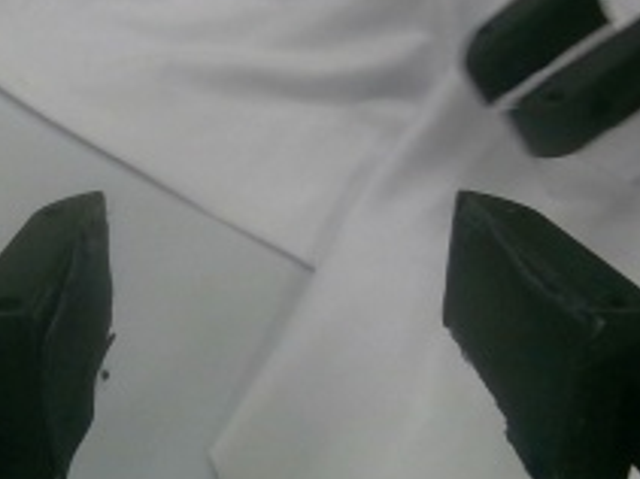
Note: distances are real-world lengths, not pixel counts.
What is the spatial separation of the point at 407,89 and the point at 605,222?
0.086 metres

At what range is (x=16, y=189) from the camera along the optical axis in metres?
0.202

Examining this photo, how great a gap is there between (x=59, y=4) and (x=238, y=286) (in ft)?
0.526

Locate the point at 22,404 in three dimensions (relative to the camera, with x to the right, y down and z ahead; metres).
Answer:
(-0.032, 0.018, 0.068)

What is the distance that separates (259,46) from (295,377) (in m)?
0.147

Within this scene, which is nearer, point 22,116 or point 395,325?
point 395,325

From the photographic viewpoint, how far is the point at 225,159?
227 mm

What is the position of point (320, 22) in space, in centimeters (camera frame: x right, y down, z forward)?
(-0.1, -9.5, 28.5)

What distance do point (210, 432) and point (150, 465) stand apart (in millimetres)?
17

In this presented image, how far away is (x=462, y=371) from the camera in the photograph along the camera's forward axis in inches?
7.61

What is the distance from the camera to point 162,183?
21.5cm

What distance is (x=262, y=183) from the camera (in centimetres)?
22.3

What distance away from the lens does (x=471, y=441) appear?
0.181 metres

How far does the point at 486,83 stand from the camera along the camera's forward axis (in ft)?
0.632

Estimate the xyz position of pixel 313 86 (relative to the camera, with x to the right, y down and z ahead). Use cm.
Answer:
(-0.3, -6.1, 25.9)

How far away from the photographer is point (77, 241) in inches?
3.22

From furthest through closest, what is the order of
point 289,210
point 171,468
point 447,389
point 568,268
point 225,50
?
point 225,50 > point 289,210 > point 447,389 > point 171,468 > point 568,268

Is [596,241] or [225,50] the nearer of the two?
[596,241]

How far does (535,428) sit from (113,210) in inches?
6.10

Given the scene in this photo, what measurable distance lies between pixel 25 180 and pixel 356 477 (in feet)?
0.447

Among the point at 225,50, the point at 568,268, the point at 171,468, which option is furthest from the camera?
the point at 225,50

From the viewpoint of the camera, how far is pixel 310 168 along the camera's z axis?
231 millimetres

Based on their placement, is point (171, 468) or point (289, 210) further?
point (289, 210)
